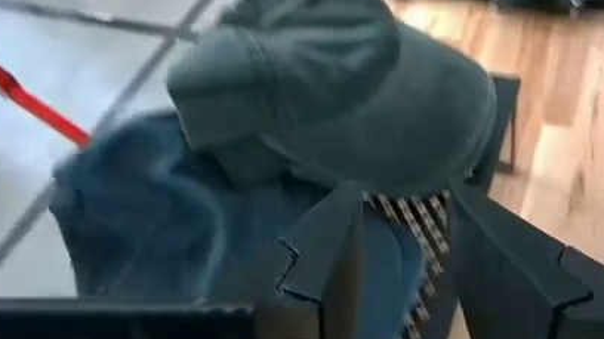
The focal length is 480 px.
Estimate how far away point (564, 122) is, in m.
0.56
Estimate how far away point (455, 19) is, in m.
0.70
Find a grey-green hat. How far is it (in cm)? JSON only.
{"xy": [316, 85], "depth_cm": 30.8}
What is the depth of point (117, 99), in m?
2.10
